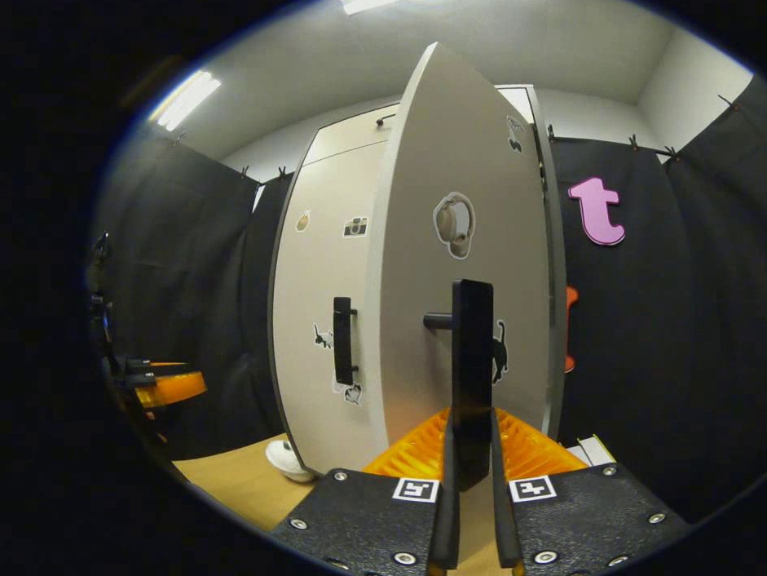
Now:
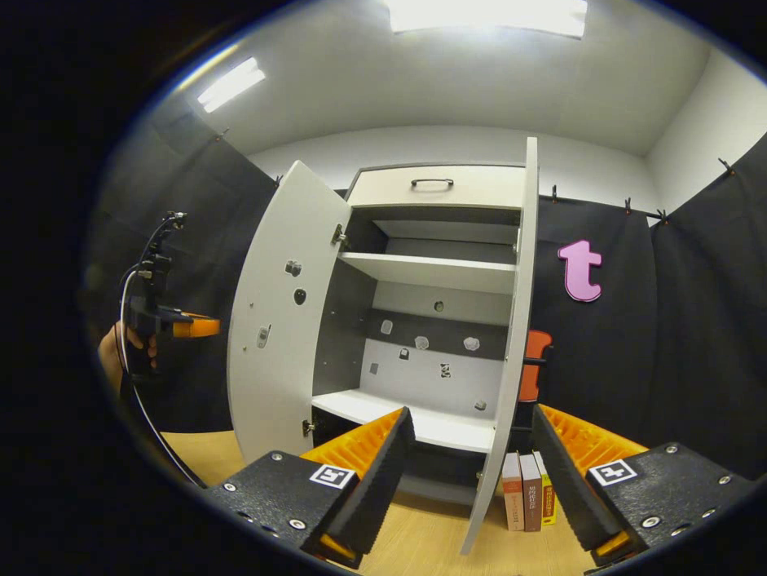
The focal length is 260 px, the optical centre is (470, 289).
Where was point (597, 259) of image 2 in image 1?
[614, 196]
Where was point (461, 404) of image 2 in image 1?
hidden
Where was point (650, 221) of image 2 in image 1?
[660, 158]
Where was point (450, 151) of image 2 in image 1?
hidden
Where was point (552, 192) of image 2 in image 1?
[548, 132]
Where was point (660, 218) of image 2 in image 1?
[670, 155]
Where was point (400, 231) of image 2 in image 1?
hidden
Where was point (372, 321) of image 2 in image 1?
hidden
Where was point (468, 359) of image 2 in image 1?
hidden
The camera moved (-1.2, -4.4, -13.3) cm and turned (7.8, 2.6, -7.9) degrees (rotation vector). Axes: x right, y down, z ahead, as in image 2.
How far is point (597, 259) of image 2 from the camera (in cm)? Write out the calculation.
In image 1: (614, 196)
Lens distortion: too large to triangulate
Depth ~ 86.7 cm
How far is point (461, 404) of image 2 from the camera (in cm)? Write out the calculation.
In image 1: hidden, so can't triangulate
Depth ~ 66.3 cm
